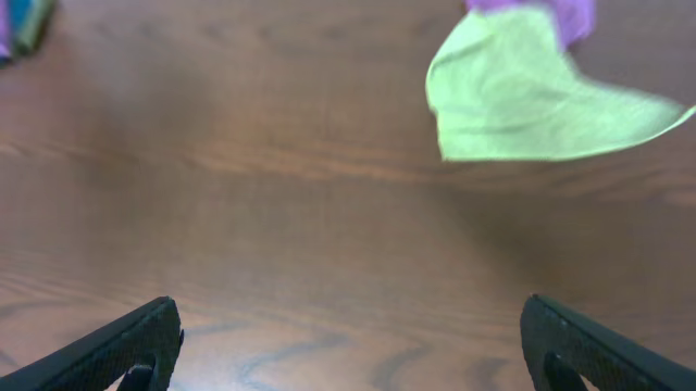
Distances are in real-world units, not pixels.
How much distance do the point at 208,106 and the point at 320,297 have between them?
0.31 meters

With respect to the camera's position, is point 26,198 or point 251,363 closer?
point 251,363

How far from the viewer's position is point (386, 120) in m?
0.46

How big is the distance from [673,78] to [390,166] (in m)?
0.38

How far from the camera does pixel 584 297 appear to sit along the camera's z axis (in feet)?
1.16

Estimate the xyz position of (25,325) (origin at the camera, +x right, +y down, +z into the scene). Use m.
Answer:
(-0.353, 0.145, 0.386)

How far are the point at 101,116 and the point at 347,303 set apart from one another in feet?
1.43

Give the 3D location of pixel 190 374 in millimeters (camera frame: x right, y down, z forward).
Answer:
(-155, 182, 352)

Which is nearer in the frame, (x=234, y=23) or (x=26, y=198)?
(x=26, y=198)

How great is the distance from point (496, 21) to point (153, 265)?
52.8 cm

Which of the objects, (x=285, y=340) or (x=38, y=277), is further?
(x=38, y=277)

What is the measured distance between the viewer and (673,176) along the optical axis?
395 mm

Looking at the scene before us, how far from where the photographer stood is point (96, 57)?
0.55 m

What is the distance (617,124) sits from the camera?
40.9 cm

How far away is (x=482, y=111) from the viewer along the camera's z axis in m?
0.43

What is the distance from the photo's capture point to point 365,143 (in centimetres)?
44.6

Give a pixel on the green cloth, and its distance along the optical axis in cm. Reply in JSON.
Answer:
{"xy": [522, 91], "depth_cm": 42.5}

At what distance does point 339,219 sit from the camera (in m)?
0.41
